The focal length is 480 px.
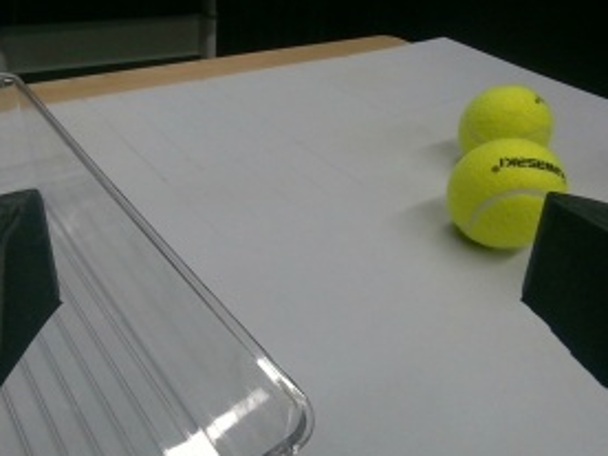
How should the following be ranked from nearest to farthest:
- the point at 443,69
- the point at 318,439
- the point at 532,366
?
the point at 318,439 < the point at 532,366 < the point at 443,69

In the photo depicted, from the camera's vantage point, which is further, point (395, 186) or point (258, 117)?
point (258, 117)

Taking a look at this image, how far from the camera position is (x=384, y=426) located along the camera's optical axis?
199mm

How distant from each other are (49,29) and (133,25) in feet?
0.923

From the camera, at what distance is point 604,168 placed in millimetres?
434

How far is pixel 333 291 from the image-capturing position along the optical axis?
26.0 cm

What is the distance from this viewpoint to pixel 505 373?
0.233m

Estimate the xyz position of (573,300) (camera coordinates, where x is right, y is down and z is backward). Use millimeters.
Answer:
(45, 12, -83)

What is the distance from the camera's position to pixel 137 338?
21.5cm

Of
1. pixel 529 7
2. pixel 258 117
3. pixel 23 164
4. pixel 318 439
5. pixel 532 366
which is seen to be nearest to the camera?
pixel 318 439

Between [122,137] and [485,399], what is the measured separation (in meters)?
0.303

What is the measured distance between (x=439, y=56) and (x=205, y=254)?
523 mm

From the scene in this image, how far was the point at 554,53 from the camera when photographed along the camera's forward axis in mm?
783

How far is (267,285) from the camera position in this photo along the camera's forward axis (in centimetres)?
25.7

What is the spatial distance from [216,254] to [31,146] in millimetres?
123

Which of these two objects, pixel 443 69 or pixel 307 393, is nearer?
pixel 307 393

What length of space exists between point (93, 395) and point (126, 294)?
5.9cm

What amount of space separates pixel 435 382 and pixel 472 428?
2.5 centimetres

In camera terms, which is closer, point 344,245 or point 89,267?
point 89,267

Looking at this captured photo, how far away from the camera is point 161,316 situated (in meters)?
0.226

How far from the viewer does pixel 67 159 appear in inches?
8.38

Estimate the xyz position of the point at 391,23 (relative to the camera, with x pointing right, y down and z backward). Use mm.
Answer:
(210, -501, -1197)

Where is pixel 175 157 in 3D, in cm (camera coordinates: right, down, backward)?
(-9.6, -5.2, -35.0)
